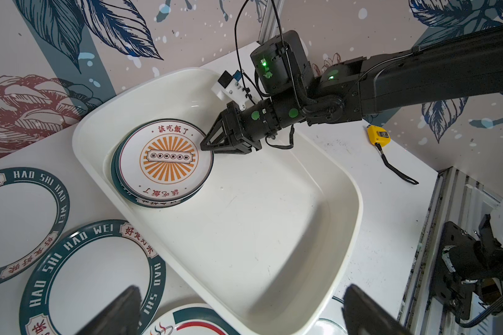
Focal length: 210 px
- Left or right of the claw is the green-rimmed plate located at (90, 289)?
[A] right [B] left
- B
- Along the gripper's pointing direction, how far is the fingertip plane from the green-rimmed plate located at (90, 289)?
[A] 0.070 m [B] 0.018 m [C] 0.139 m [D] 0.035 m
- C
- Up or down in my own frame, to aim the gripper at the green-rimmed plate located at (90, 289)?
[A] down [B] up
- A
